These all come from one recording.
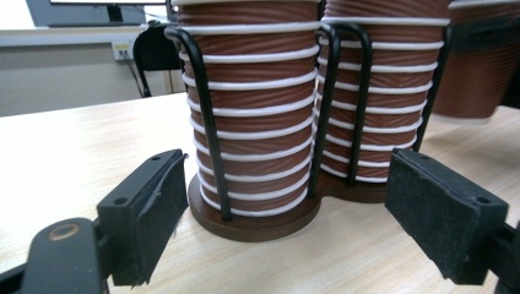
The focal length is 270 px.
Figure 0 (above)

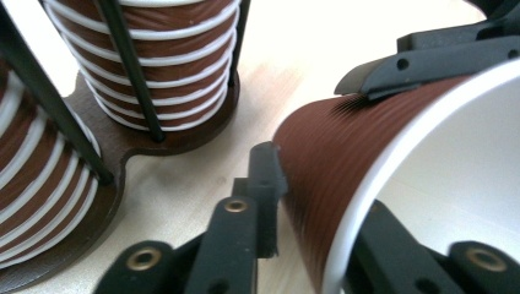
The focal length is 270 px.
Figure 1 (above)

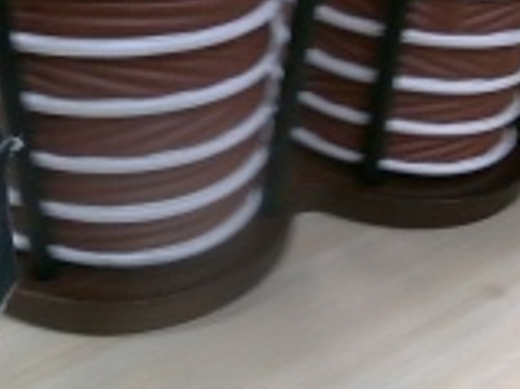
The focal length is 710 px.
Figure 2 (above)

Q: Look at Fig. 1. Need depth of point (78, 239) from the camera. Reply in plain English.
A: Looking through the camera, point (78, 239) is about 133 mm away.
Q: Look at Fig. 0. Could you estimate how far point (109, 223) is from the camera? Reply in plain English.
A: The distance between the camera and point (109, 223) comes out to 65 mm.
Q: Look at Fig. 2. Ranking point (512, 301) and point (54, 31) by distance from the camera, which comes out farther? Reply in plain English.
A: In terms of distance to the camera, between point (512, 301) and point (54, 31) the larger belongs to point (512, 301).
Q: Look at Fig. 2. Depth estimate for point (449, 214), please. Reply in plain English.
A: Looking through the camera, point (449, 214) is about 225 mm away.
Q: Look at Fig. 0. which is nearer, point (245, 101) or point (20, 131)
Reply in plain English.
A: Of point (20, 131) and point (245, 101), the one nearer the lens is point (245, 101).
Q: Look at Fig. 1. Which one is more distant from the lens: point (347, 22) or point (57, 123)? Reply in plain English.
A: Of point (347, 22) and point (57, 123), the more remote from the camera is point (347, 22).
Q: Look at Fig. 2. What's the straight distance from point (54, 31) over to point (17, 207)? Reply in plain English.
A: Going straight from point (54, 31) to point (17, 207) covers 49 mm.
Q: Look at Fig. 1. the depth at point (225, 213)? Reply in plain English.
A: Looking through the camera, point (225, 213) is about 67 mm away.
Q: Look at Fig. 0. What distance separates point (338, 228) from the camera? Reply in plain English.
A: The distance between the lens and point (338, 228) is 187 mm.
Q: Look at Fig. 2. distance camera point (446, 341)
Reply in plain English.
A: Looking through the camera, point (446, 341) is about 188 mm away.
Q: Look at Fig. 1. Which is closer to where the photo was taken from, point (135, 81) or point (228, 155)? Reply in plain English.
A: For point (135, 81) versus point (228, 155), closer to the camera is point (135, 81).
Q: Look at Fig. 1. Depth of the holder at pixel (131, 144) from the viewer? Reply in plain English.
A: The holder at pixel (131, 144) lies at roughly 161 mm from the camera.
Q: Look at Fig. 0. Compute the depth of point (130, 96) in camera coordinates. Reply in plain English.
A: Measured from the camera, point (130, 96) is 1472 mm away.
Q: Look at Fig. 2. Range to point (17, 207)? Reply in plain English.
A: Point (17, 207) has a depth from the camera of 170 mm.
